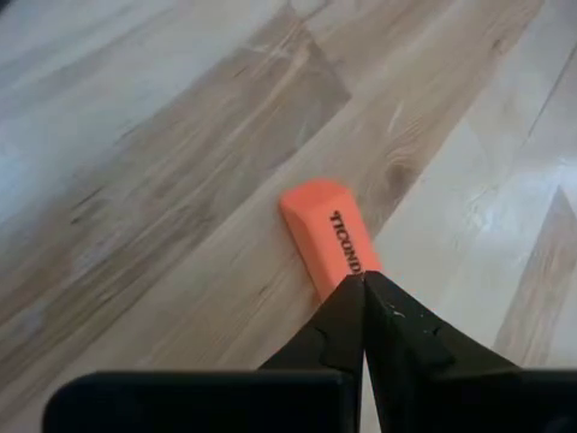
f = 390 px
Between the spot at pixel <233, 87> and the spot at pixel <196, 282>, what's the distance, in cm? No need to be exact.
Around 6 cm.
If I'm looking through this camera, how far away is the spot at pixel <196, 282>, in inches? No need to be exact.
Roughly 4 in.
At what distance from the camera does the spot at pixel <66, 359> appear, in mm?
The camera is 88 mm from the spot at pixel <66, 359>.
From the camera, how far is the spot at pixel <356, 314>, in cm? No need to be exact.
Depth: 8 cm.
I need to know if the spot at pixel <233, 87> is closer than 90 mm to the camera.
no
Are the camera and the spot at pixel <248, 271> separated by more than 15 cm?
no
